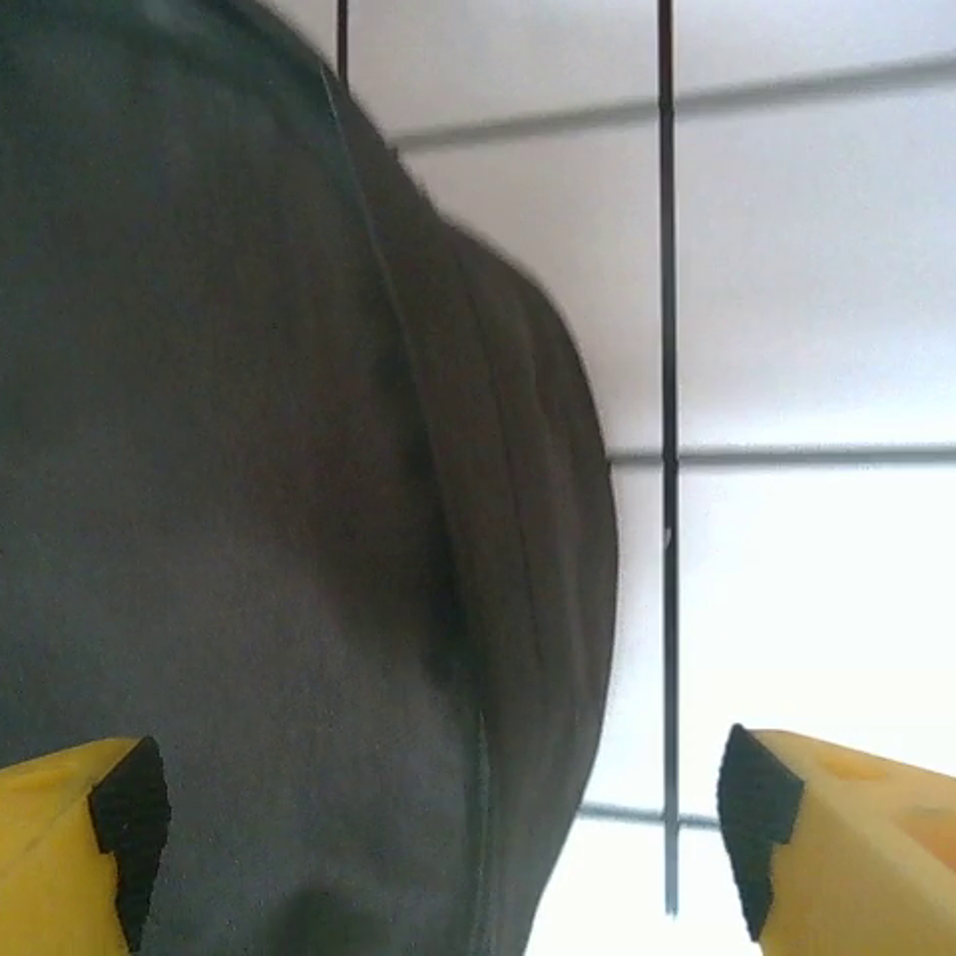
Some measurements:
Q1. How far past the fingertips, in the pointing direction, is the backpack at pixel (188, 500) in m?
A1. 0.091

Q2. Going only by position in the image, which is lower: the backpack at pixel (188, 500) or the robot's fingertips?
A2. the robot's fingertips

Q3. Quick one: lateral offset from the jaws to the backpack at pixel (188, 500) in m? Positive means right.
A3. -0.056

